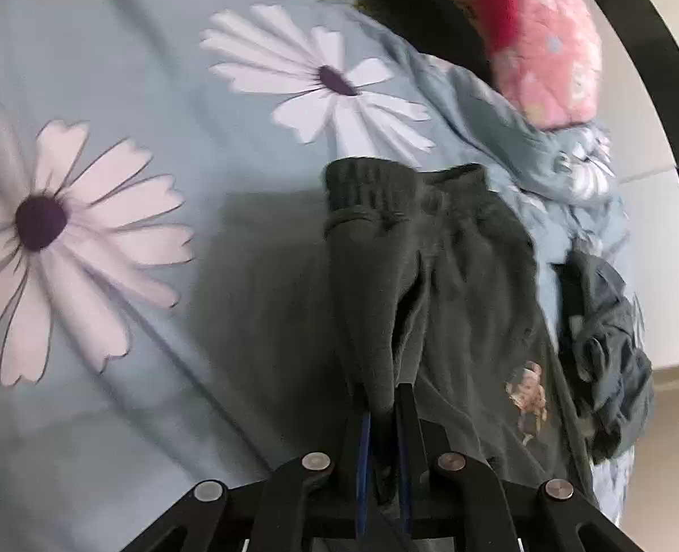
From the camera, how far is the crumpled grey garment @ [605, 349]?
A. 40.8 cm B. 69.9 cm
A. 40.8 cm
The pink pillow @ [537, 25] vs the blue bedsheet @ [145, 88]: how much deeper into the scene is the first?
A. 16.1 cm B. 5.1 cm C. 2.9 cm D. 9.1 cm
A. 16.1 cm
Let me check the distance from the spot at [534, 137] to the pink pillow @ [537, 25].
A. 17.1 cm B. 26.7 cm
A. 17.1 cm
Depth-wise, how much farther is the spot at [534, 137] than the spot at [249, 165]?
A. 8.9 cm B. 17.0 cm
B. 17.0 cm
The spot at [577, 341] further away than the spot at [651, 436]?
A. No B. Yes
A. No
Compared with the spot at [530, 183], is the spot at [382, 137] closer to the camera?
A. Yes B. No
A. Yes
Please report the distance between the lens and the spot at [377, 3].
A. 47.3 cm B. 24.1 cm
A. 47.3 cm
